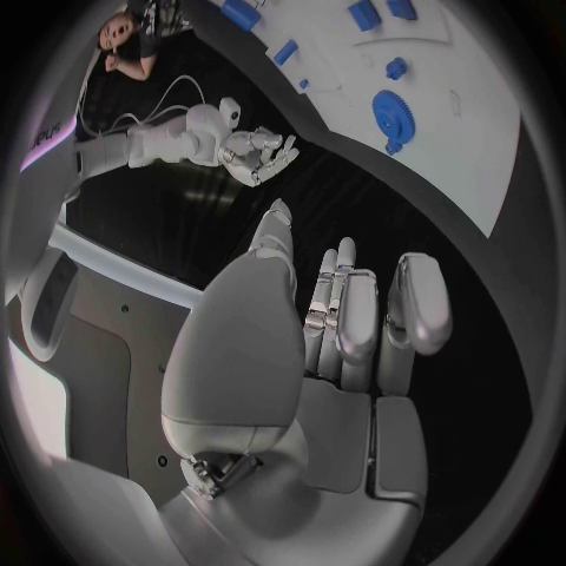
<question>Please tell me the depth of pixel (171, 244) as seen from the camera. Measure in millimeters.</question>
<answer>Estimated at 1070 mm.</answer>
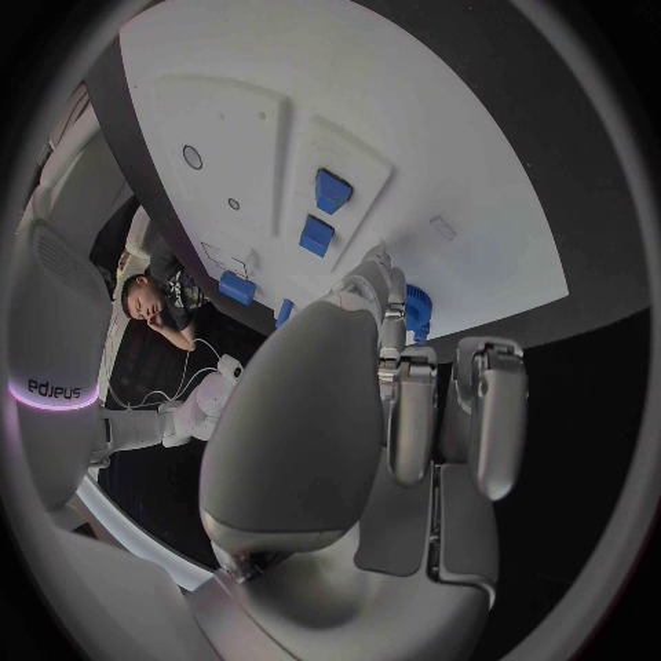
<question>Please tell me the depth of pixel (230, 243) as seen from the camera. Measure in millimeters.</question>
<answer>Estimated at 201 mm.</answer>
